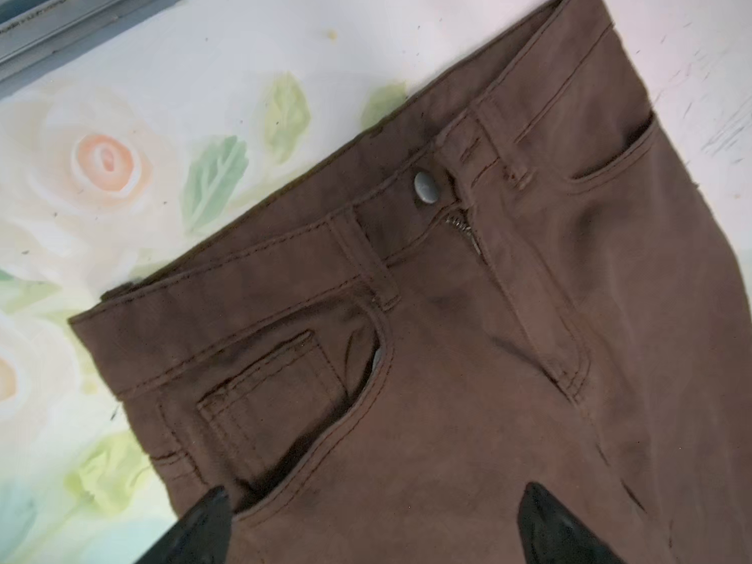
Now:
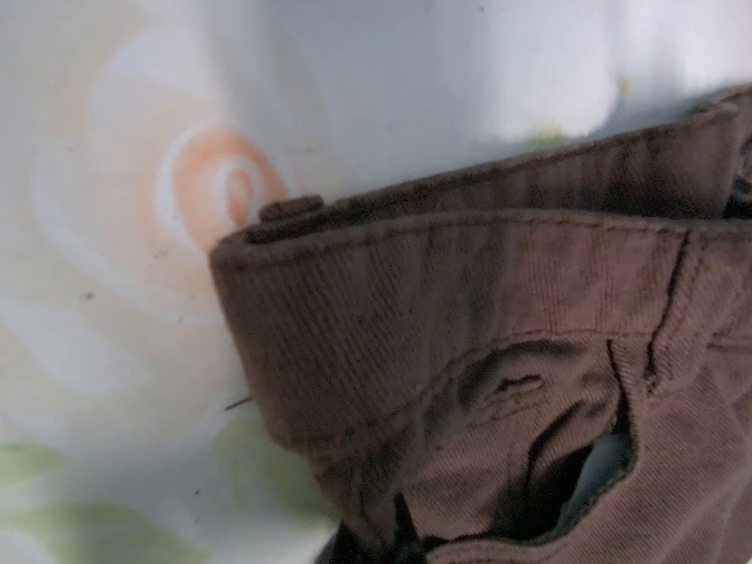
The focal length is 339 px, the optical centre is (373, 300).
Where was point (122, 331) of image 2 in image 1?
[66, 216]
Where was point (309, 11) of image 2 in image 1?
[109, 62]
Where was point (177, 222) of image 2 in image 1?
[77, 165]
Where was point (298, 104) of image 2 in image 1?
[117, 100]
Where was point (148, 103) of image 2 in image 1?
[52, 120]
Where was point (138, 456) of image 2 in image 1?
[88, 275]
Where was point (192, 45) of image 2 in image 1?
[64, 93]
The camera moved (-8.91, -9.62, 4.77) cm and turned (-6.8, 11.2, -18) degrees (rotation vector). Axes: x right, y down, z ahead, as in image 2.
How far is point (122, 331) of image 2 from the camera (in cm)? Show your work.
In image 1: (66, 216)
Lens distortion: small
With the camera's turn undone = (66, 216) rotated by (6.8, -11.2, 18) degrees = (-43, 13)
Shift in y = 13 − 331 = -318 px
Pixels from centre = 13 − 300 = -287 px
Depth = (focal length × move down − pixels from centre × move ahead) ÷ shift = (339 × (-9.62) − (-287) × 4.77) ÷ (-318) = (-3261.18 − (-1368.99)) ÷ (-318) = -1892.19 ÷ (-318) = 6.0 cm
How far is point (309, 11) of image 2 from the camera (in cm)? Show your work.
In image 1: (109, 62)
Lens distortion: small, but non-square pixels can throw off triangulation
Depth ≈ 6.4 cm
